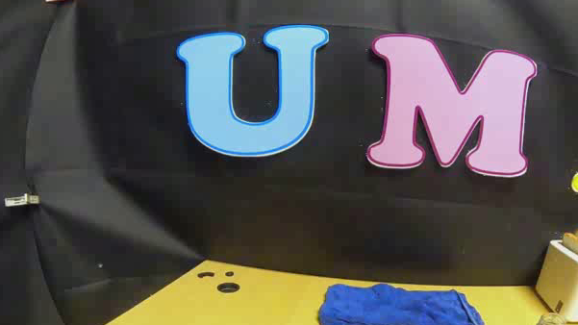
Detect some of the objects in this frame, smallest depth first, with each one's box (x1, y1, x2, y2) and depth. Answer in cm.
- pink letter M: [366, 34, 537, 177], 54.6 cm
- blue letter U: [177, 25, 328, 157], 57.7 cm

